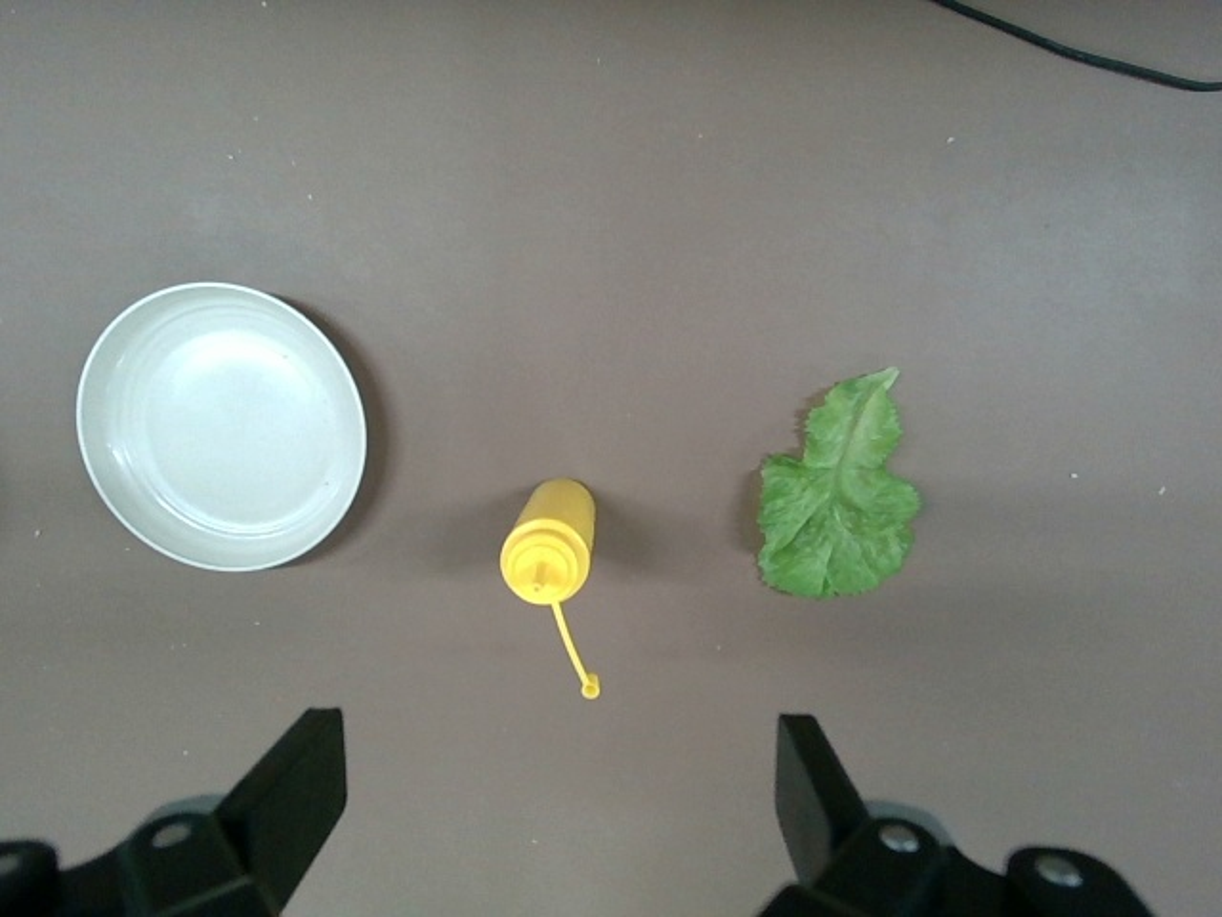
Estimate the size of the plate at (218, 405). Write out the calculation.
True span ≈ 20.0 cm
Edge pixels: (115, 320), (328, 533)
Span in the image = √((328 − 115)² + (533 − 320)²) = 301 px
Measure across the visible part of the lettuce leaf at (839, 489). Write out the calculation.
True span ≈ 15.1 cm
Edge pixels: (839, 384), (839, 595)
Span in the image = 595 − 384 = 211 px
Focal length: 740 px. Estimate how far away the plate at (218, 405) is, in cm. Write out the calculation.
Depth = focal length × true span / span in the image = 740 × 20.0 / 301 = 49.2 cm
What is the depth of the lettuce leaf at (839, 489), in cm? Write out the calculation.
Depth = focal length × true span / span in the image = 740 × 15.1 / 211 = 53.0 cm
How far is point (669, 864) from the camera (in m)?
0.578
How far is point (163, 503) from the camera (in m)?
0.528
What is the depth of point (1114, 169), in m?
0.491
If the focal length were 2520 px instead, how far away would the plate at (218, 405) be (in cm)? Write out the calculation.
Depth = focal length × true span / span in the image = 2520 × 20.0 / 301 = 167.4 cm
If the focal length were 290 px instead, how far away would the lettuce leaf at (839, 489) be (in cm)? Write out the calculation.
Depth = focal length × true span / span in the image = 290 × 15.1 / 211 = 20.8 cm
